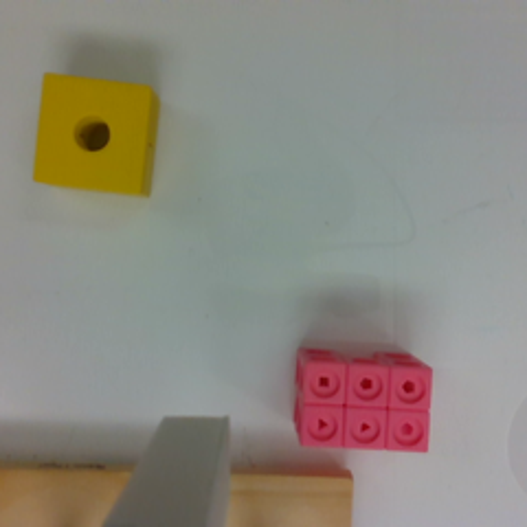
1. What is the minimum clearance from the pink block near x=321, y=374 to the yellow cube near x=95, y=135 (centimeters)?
Approx. 11 cm
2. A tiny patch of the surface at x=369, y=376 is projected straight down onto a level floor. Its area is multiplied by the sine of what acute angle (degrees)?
Approx. 79°
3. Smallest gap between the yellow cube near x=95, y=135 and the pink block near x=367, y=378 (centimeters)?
Approx. 12 cm
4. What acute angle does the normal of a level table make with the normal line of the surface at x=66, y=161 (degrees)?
Approx. 2°
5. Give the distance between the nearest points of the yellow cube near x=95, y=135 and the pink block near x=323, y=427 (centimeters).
Approx. 12 cm
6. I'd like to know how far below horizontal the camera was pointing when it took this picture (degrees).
Approx. 88°
